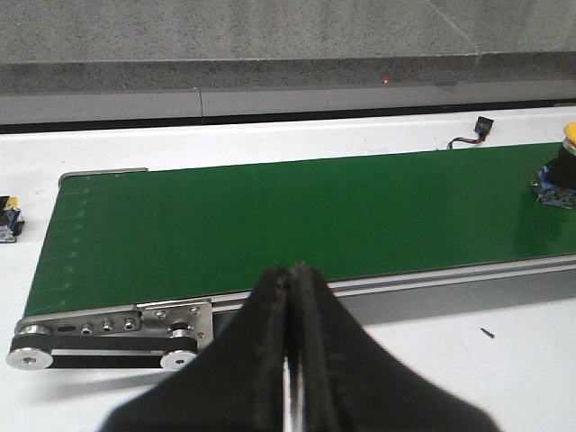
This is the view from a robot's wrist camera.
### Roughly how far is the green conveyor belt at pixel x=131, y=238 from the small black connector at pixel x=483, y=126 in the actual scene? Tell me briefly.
I'd say 49.0cm.

